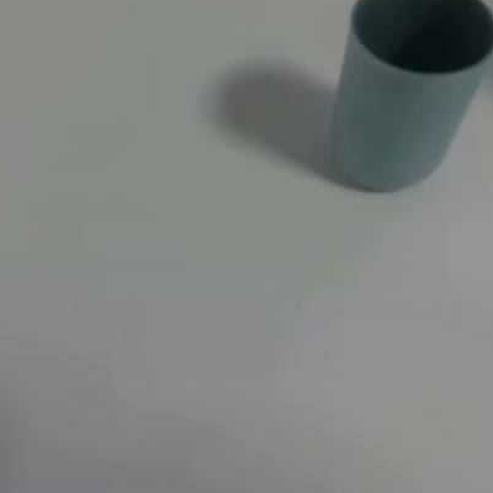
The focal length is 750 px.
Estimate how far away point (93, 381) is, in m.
0.354
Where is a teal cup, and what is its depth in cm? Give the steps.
Pixel: (423, 38)
Edges: (341, 72), (470, 97)
Size in the image = sqrt((470 - 341)^2 + (97 - 72)^2) = 131 px
Real size: about 6.2 cm
Distance from the camera = focal length * real size / size in the image = 750 * 6.2 / 131 = 35.5 cm
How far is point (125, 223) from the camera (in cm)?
40.9
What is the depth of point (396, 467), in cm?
32.4
